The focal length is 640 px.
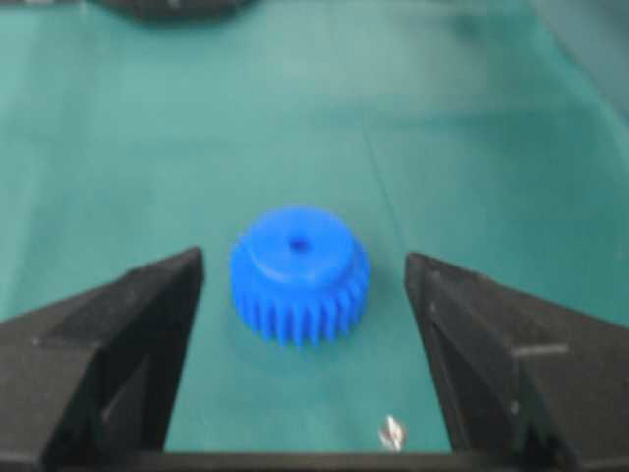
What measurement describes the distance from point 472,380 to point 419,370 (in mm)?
227

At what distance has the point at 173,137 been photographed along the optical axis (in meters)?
0.49

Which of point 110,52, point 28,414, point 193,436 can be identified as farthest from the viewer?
point 110,52

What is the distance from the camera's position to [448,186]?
457 millimetres

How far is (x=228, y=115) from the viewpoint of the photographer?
1.682 feet

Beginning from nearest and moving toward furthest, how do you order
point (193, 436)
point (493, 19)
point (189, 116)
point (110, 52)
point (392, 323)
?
point (193, 436) → point (392, 323) → point (189, 116) → point (110, 52) → point (493, 19)

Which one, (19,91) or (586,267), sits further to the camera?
(19,91)

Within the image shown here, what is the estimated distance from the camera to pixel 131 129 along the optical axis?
19.51 inches

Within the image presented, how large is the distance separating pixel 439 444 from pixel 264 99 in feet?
1.06

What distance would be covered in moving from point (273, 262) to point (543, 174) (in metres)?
0.24

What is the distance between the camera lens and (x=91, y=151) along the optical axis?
0.47m

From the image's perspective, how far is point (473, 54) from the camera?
0.59m

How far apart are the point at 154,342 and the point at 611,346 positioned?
0.08 meters

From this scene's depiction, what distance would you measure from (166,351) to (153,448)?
19 millimetres

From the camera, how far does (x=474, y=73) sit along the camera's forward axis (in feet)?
1.86

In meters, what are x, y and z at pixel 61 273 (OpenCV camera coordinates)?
(-0.151, 0.017, 0.387)

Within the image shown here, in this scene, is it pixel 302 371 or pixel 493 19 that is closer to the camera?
pixel 302 371

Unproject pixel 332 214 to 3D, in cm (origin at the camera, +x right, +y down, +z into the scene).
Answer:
(1.5, -2.1, 43.2)

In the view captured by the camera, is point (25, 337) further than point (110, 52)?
No

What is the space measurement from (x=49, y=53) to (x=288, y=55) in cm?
21.4

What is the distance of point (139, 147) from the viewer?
0.48 metres

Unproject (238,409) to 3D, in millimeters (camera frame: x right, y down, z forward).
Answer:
(-37, 83, 325)

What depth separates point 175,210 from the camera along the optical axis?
431mm
